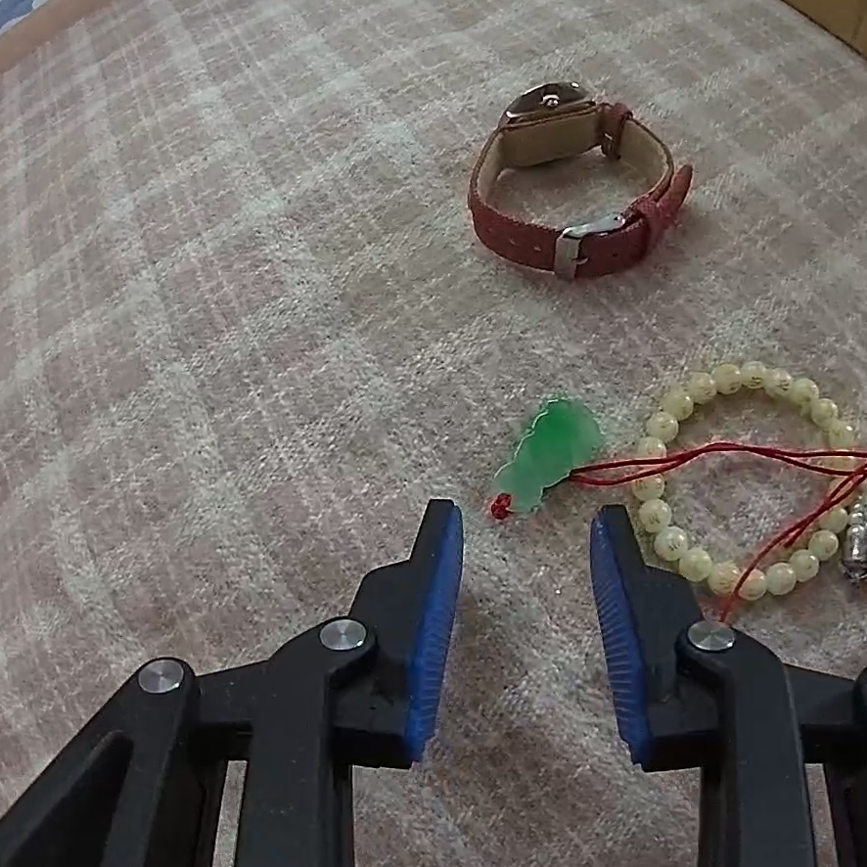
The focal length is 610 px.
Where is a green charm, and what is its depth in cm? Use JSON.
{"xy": [565, 436], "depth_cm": 14.5}
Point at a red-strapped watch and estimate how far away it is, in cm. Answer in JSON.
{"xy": [554, 123], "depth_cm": 17.0}
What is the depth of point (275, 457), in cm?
14.3
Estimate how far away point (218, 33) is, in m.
0.221
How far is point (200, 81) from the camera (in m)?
0.206
